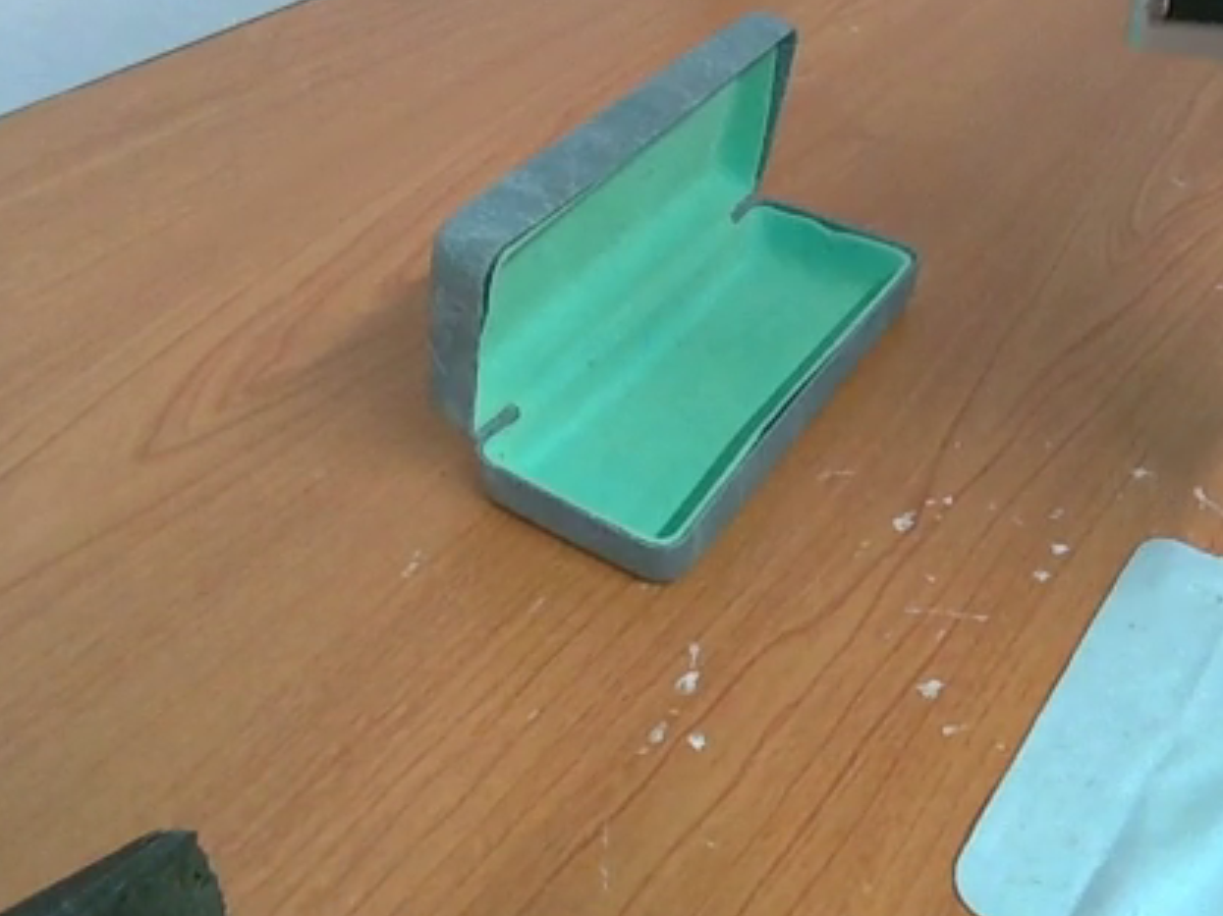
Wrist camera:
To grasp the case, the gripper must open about 10.1 cm.
